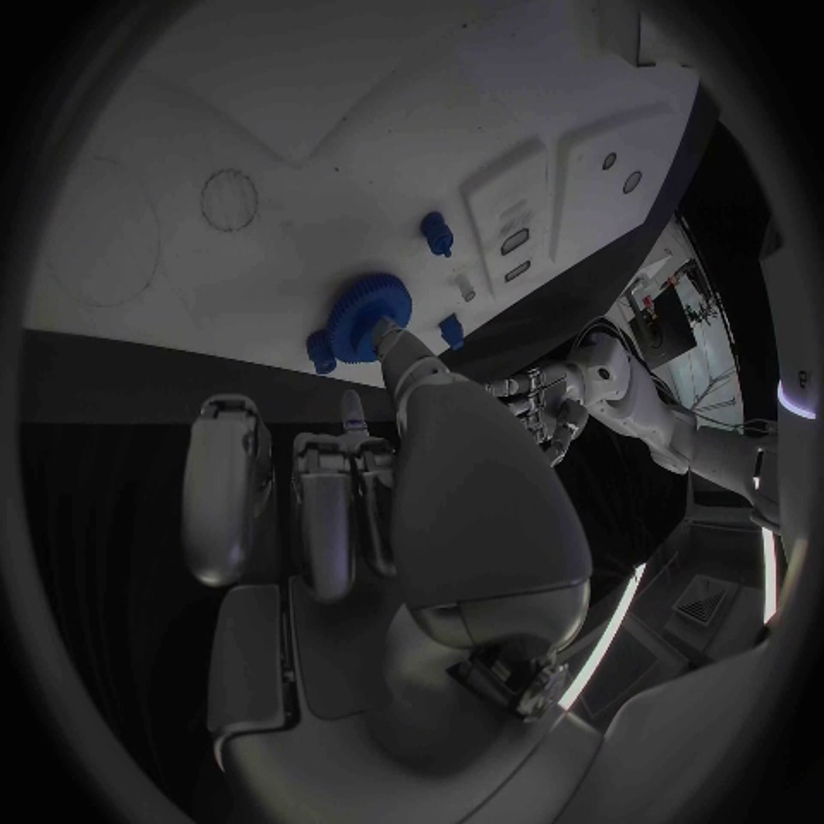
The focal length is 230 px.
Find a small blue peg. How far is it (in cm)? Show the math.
Pixel: (440, 232)
Edges: (427, 214), (449, 257)
Span in the image = √((449 - 427)² + (257 - 214)²) = 48 px
True span ≈ 2.3 cm
Depth = focal length · true span / span in the image = 230 · 2.3 / 48 = 11.0 cm
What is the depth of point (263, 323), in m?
0.123
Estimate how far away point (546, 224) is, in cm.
13.7
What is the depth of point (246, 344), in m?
0.128
